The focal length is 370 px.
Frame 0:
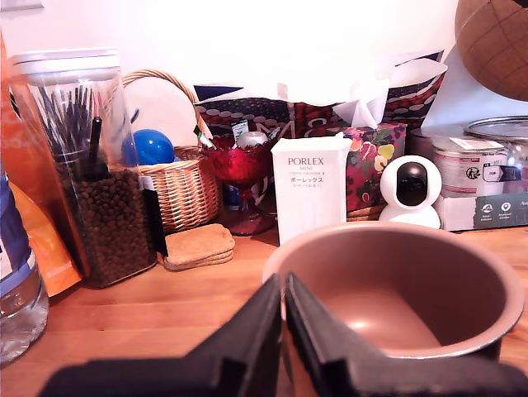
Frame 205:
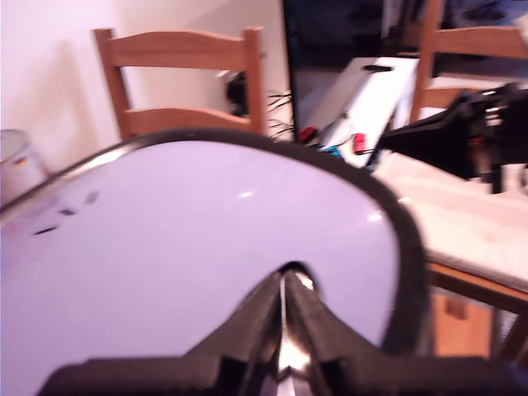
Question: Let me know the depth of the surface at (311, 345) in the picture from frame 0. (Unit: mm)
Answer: around 83mm

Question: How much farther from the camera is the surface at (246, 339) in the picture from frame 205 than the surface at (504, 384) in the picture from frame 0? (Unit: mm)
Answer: 35mm

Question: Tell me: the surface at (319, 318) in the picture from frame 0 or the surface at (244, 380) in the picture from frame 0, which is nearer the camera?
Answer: the surface at (244, 380) in the picture from frame 0

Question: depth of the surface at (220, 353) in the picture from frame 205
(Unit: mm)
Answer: around 80mm

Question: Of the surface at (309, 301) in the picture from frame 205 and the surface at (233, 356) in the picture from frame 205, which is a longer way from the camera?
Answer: the surface at (309, 301) in the picture from frame 205

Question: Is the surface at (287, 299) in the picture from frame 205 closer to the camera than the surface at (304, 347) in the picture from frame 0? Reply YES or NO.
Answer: NO

